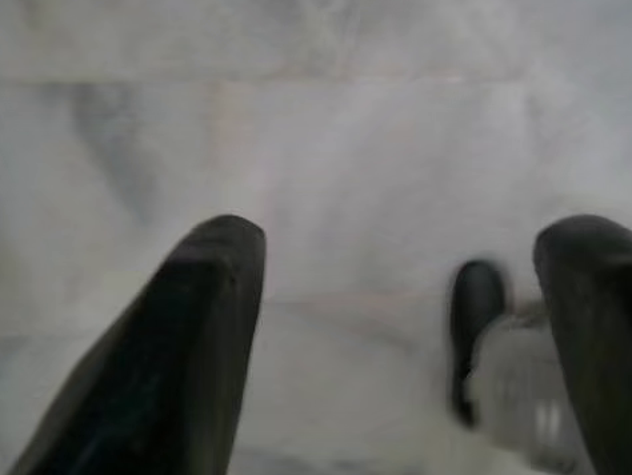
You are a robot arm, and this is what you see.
Need depth of the spot at pixel 200,312 from the camera.
a) 7cm
b) 4cm

a

What's the range from the camera to the spot at pixel 408,366?
a) 64cm
b) 93cm

a

Report the depth value at the spot at pixel 251,92.
a) 43cm
b) 65cm

b

What's the depth to the spot at pixel 183,54?
a) 21cm
b) 67cm
c) 37cm

b

